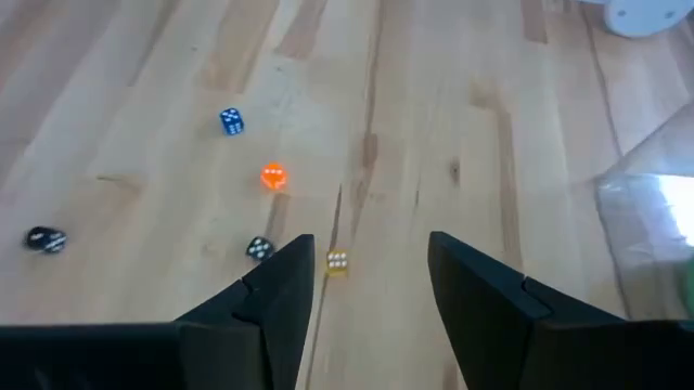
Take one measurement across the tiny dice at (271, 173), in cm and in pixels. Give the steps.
Physical size ≈ 1.9 cm
Edges: (264, 167), (284, 186)
Size in pixels = √((284 − 264)² + (186 − 167)²) = 28 px
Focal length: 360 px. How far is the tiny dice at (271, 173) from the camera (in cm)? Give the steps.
Depth = focal length × physical size ÷ size in pixels = 360 × 1.9 ÷ 28 = 24.4 cm
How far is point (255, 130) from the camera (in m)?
0.269
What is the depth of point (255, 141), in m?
0.265
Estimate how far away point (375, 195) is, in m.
0.255
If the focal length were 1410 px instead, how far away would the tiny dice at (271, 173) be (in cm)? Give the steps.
Depth = focal length × physical size ÷ size in pixels = 1410 × 1.9 ÷ 28 = 95.7 cm
